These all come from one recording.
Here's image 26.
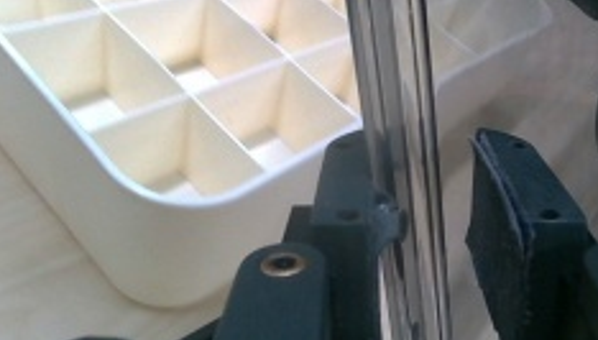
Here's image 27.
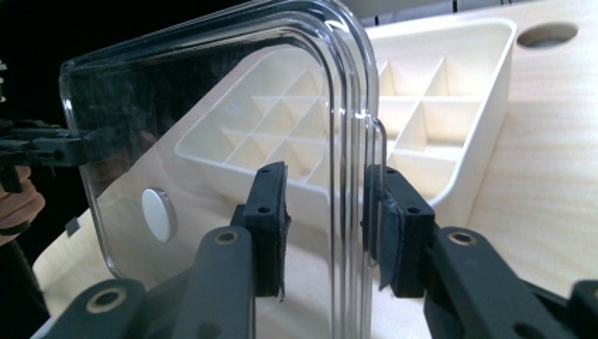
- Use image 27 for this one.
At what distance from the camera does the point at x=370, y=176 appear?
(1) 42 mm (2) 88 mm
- (2) 88 mm
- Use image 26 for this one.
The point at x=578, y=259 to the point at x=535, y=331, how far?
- 12 mm
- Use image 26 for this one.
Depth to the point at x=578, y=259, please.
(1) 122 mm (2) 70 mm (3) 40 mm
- (2) 70 mm
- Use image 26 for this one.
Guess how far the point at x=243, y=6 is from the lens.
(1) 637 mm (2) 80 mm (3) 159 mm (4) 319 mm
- (4) 319 mm
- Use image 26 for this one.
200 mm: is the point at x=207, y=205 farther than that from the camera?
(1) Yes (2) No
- (2) No
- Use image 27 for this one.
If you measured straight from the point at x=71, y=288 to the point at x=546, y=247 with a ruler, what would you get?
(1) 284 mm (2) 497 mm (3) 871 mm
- (2) 497 mm
